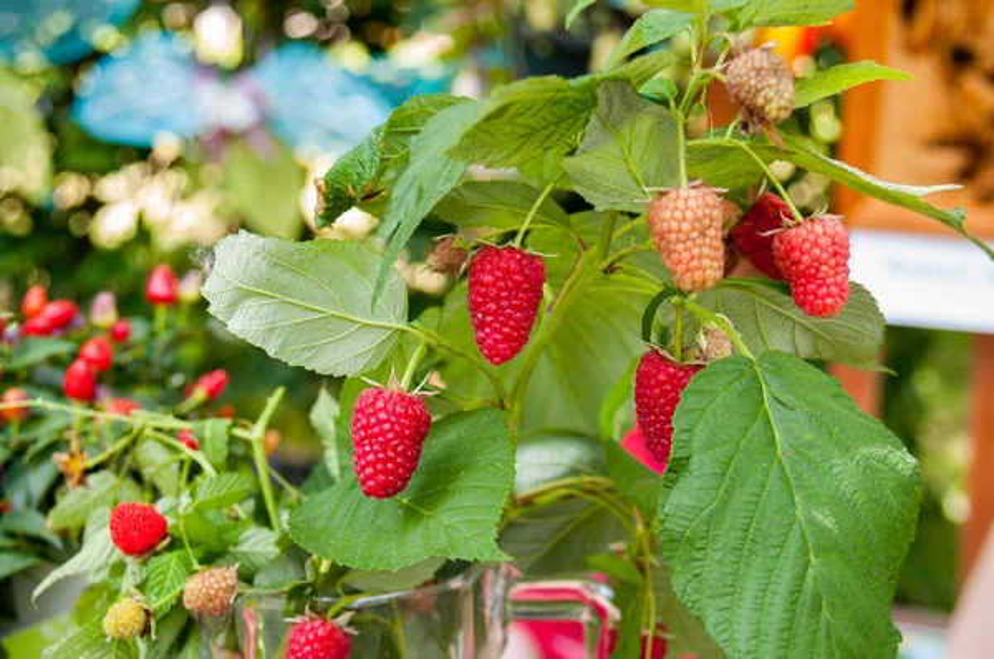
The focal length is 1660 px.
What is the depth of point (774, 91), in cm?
36.1
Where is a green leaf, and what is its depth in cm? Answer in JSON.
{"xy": [423, 507], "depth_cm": 41.0}
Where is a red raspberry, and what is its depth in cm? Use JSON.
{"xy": [504, 300], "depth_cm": 39.6}
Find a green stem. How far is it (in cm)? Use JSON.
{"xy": [264, 461], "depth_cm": 50.5}
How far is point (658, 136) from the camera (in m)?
0.384
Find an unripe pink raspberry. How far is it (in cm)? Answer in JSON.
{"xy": [690, 235], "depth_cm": 36.1}
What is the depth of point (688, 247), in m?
0.361
